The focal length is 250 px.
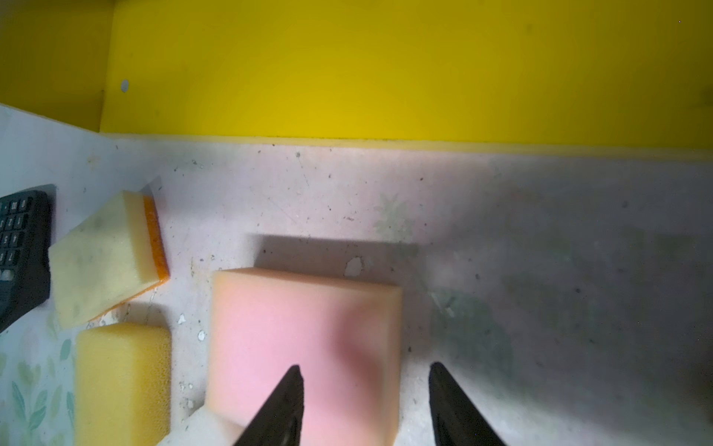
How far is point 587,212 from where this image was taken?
102 millimetres

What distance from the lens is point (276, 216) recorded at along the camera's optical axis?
0.158m

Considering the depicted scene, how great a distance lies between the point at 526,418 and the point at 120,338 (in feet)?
0.796

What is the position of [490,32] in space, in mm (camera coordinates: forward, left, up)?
(107, -54, 81)

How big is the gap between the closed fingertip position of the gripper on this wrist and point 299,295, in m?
0.041

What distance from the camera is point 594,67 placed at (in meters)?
0.096

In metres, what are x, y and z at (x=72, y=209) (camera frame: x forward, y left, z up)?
(0.248, 0.287, 0.022)

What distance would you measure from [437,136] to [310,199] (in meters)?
0.077

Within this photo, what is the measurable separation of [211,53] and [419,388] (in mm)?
227

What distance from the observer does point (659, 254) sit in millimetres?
94

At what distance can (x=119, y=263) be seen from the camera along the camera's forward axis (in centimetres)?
18.0

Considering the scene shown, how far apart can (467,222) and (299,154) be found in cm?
10.2

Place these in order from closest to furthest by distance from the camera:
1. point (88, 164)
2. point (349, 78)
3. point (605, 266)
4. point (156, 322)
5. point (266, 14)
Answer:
point (605, 266), point (349, 78), point (266, 14), point (156, 322), point (88, 164)

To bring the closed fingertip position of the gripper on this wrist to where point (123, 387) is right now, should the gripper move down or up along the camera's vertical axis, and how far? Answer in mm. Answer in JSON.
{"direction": "down", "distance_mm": 45}

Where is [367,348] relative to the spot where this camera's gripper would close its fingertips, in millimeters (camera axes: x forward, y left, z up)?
(8, -3, 7)

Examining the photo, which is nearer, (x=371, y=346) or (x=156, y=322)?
(x=371, y=346)

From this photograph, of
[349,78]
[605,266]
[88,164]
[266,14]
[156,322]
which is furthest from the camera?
[88,164]

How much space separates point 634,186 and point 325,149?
5.48 inches

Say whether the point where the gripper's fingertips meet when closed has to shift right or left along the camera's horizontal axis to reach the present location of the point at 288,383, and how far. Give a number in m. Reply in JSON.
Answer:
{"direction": "left", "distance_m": 0.023}

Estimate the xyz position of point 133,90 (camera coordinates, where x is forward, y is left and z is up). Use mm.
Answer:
(195, 177, 104)

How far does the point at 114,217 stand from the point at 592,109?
0.937 feet

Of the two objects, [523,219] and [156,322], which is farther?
[156,322]

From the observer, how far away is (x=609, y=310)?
99 mm

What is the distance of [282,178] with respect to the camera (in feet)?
0.515

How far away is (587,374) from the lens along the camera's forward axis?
101 mm

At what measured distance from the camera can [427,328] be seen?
0.124 meters

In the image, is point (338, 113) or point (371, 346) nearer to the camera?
point (371, 346)
